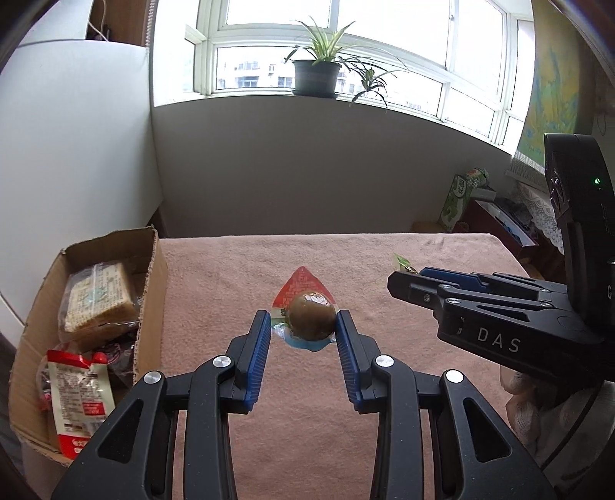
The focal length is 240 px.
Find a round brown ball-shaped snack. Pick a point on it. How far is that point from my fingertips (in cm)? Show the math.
Where the fingertips would meet: pixel (302, 317), depth ≈ 13.1 cm
Round brown ball-shaped snack: pixel (310, 313), depth ≈ 11.5 cm
Forward = object depth - fingertip depth = 11.5 - 13.1 = -1.6 cm
Right of the fingertips ≈ 0.4 cm
Down from the fingertips ≈ -0.6 cm
Straight-line distance = sqrt(forward^2 + right^2 + down^2) = sqrt((-1.6)^2 + 0.4^2 + (-0.6)^2) = 1.8 cm
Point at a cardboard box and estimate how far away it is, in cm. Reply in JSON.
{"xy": [137, 247], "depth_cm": 24.1}
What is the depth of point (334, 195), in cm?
78.9
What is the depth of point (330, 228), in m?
0.88
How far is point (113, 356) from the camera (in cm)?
13.8
